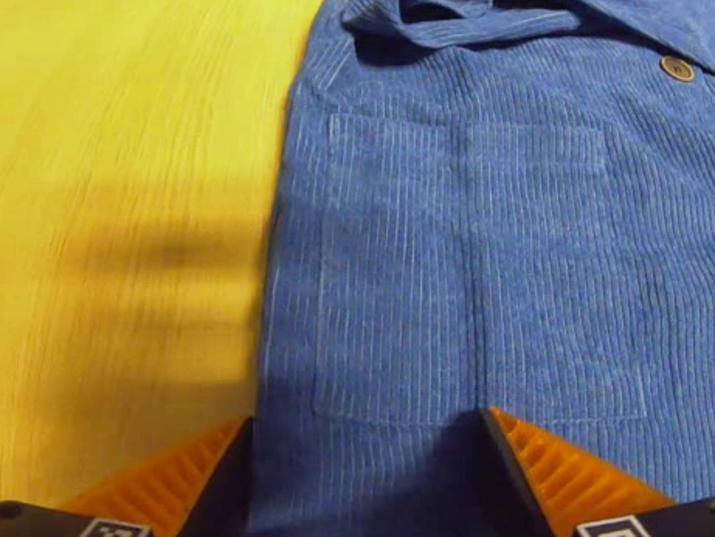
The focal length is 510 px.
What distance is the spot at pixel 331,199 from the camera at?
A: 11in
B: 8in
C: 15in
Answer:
B
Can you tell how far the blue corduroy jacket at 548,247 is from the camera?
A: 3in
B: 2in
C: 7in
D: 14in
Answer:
C
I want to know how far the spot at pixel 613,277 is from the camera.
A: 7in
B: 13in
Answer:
A
